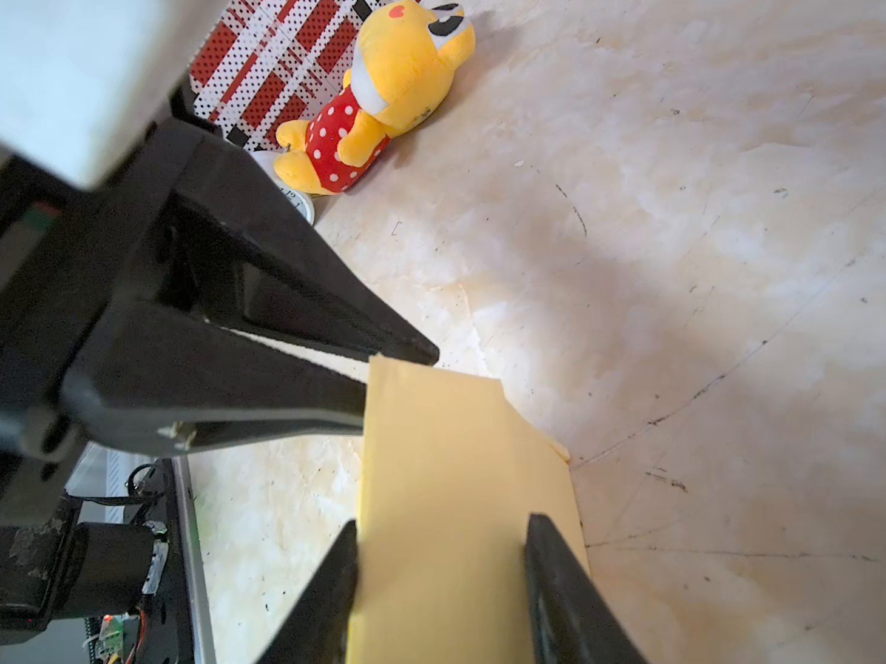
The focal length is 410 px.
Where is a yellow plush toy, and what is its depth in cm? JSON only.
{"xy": [412, 43], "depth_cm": 32.5}
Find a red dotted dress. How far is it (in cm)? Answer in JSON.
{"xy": [328, 130], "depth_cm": 37.1}
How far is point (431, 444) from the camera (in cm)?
10.0
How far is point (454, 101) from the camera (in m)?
0.376
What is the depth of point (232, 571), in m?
0.307
